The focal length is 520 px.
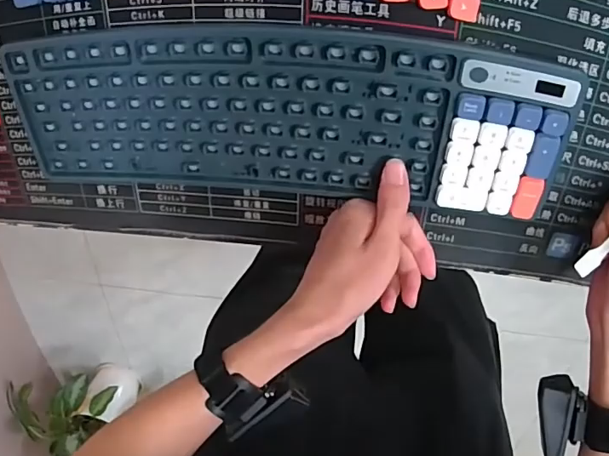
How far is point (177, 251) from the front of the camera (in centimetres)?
158.4

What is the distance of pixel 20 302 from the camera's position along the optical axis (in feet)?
5.969

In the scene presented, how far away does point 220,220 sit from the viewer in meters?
0.435

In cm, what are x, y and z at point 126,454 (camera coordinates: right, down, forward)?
(-12.7, 15.7, 32.8)

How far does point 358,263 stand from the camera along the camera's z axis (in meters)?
0.352

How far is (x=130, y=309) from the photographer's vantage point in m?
1.805

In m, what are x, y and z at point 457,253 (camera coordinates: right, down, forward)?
(0.125, 0.019, 0.416)

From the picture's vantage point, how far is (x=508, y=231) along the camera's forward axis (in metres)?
0.394

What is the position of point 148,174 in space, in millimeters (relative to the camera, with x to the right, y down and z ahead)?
(-123, -45, 401)

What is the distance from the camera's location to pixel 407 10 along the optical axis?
301 millimetres

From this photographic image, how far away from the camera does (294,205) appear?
411 millimetres

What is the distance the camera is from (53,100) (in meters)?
0.350
